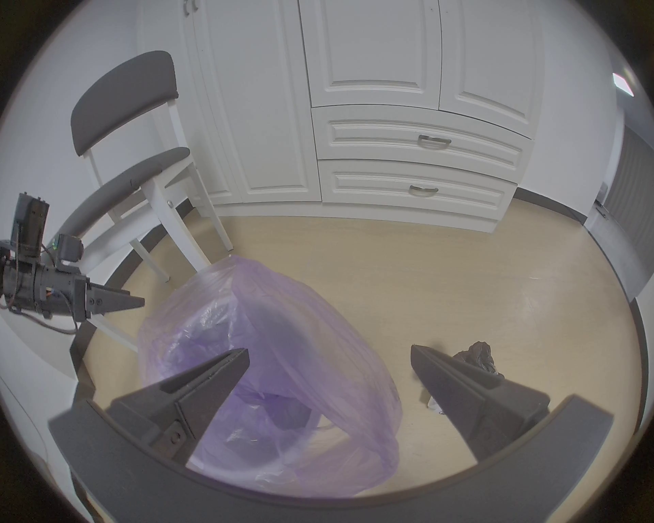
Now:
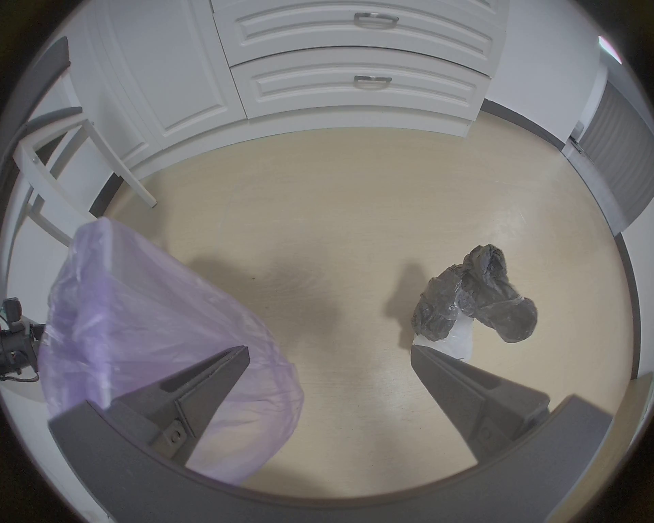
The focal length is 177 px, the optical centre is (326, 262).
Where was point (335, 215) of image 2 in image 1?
[385, 301]
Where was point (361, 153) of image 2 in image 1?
[407, 249]
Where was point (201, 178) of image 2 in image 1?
[277, 241]
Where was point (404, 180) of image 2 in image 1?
[438, 277]
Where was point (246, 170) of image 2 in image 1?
[318, 246]
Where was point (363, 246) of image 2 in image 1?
[403, 327]
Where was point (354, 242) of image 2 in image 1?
[397, 324]
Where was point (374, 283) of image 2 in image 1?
[408, 355]
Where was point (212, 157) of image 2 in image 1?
[286, 223]
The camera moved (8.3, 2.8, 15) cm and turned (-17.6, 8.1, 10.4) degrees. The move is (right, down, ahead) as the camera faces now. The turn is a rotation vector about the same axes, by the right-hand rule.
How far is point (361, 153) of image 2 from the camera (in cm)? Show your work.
Same point in image 1: (407, 249)
Lens distortion: too large to triangulate
Depth by eye ≈ 44.4 cm
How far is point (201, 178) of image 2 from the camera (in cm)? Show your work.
Same point in image 1: (277, 241)
Lens distortion: too large to triangulate
Depth by eye ≈ 46.8 cm
